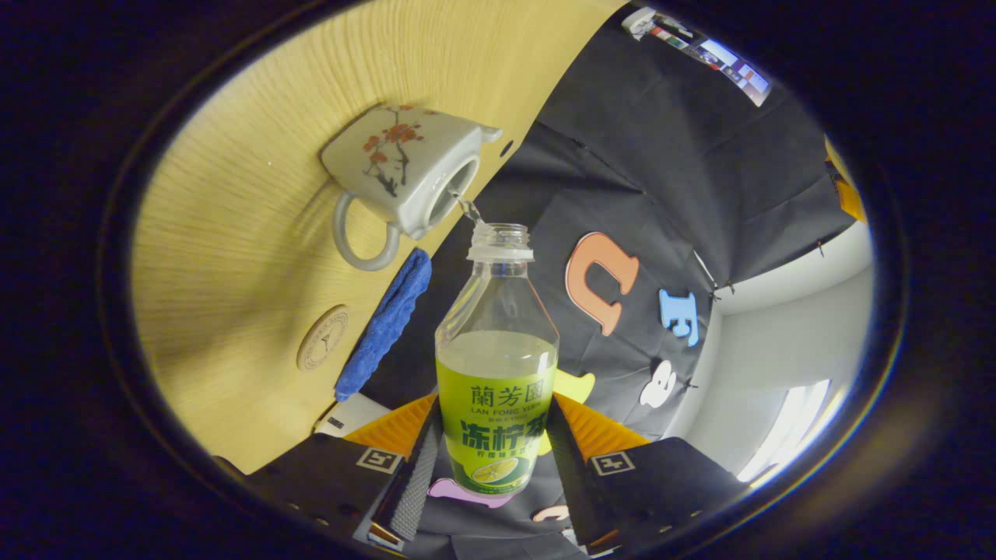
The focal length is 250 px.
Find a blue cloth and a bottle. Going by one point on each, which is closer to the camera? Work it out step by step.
Blue cloth: at (392, 313), depth ≈ 42.1 cm
Bottle: at (496, 333), depth ≈ 10.6 cm
Compare the depths: 10.6 < 42.1
Closer to the camera: bottle
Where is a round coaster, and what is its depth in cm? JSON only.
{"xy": [327, 331], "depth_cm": 22.0}
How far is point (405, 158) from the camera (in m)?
0.088
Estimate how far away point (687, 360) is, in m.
1.010
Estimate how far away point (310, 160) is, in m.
0.076
